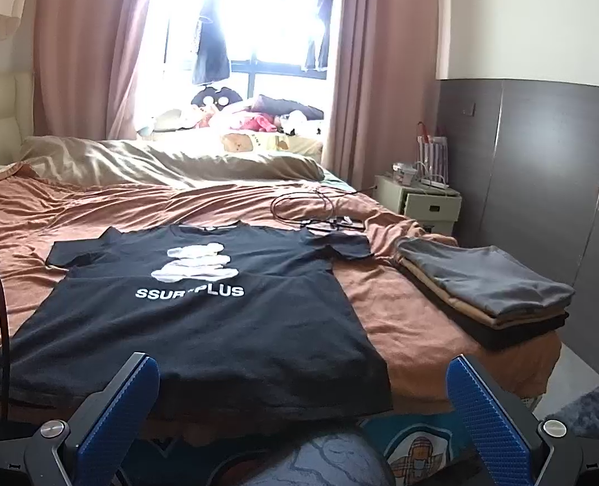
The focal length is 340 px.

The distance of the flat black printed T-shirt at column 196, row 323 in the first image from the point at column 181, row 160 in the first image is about 1.14 metres.
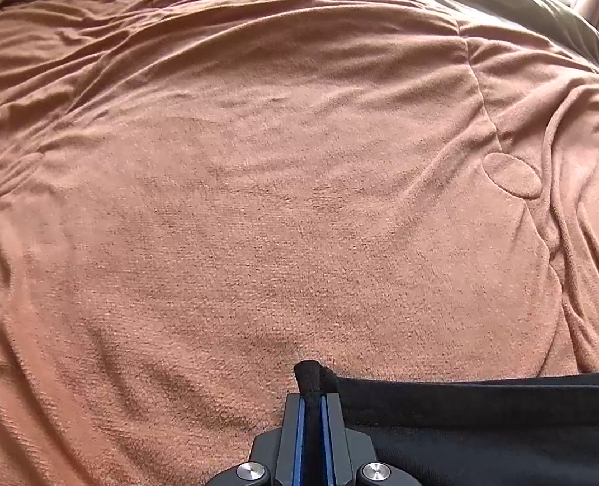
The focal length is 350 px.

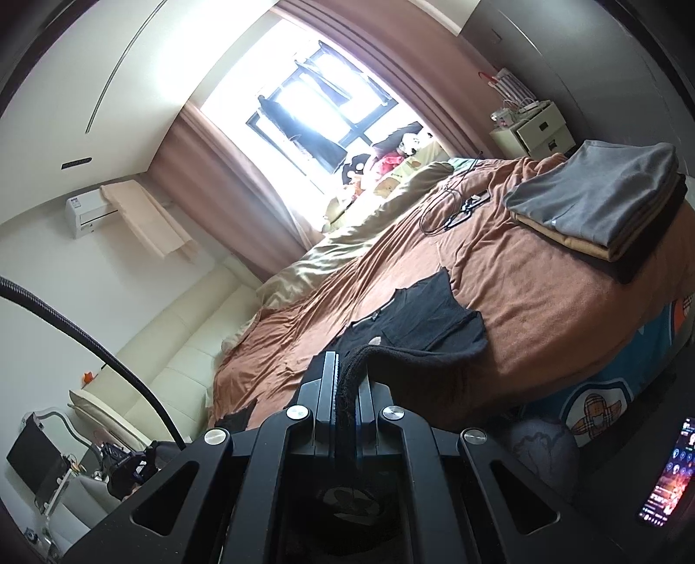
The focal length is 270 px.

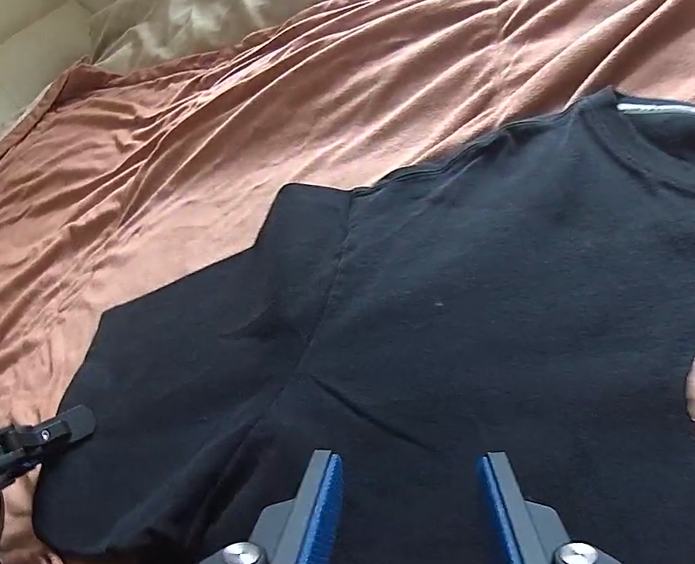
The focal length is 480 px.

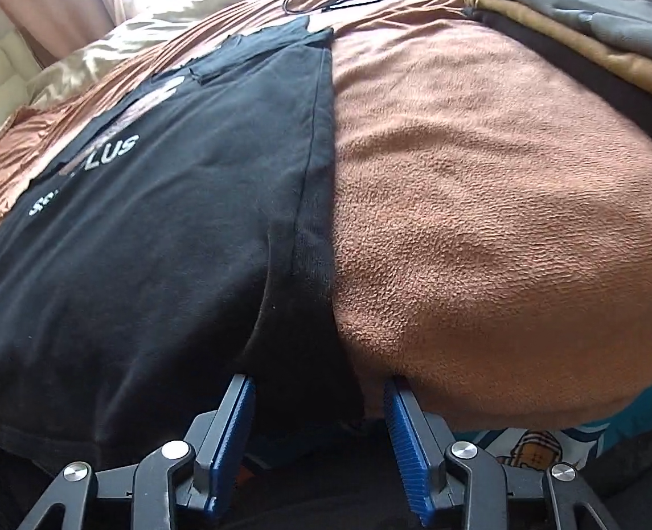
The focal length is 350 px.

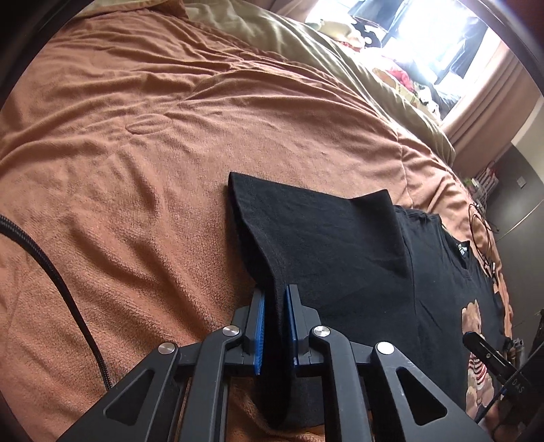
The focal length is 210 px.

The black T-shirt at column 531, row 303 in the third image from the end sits 0.20 metres from the camera.
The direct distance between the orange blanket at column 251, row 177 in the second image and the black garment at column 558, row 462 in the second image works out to 0.22 metres.
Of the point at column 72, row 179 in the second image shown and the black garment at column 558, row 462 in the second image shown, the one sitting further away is the point at column 72, row 179 in the second image shown.
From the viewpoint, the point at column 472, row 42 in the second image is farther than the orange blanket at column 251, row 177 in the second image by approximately 0.13 metres.
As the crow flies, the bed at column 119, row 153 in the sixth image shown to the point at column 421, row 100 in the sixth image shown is 1.62 metres.
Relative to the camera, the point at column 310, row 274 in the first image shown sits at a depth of 0.68 metres.
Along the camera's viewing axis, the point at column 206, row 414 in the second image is 0.12 metres out.
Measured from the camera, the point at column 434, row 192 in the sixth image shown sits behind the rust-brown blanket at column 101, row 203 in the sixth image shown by 0.24 metres.
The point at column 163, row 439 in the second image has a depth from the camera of 0.11 metres.
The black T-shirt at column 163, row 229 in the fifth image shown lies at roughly 0.16 metres from the camera.
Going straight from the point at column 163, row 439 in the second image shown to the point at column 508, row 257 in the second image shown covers 0.20 metres.
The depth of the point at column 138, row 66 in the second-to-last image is 0.68 metres.
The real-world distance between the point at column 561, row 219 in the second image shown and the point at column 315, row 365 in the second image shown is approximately 0.20 metres.
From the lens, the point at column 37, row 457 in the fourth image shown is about 0.24 metres away.
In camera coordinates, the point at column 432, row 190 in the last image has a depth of 0.34 metres.
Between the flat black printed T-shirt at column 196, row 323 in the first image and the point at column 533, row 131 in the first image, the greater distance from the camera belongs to the point at column 533, row 131 in the first image.
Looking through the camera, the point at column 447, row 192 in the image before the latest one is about 0.13 metres away.
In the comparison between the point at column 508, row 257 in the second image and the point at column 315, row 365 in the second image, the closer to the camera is the point at column 315, row 365 in the second image.
